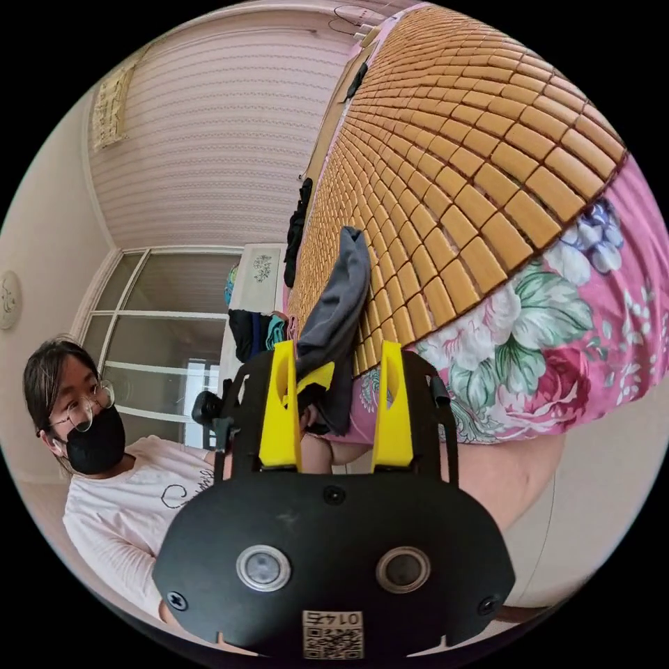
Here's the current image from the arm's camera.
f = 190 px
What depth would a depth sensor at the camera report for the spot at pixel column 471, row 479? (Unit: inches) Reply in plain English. Somewhere near 4.3 in.
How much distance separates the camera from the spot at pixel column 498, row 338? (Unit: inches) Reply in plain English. Approximately 3.6 in.
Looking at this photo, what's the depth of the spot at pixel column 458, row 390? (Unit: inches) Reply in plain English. 4.7 in from the camera.
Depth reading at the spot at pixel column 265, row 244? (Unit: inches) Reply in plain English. The camera is 75.0 in from the spot at pixel column 265, row 244.
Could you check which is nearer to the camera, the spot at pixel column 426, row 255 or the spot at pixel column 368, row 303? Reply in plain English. The spot at pixel column 426, row 255 is in front.
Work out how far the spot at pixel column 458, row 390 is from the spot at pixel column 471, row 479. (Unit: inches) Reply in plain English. I'd say 3.2 in.
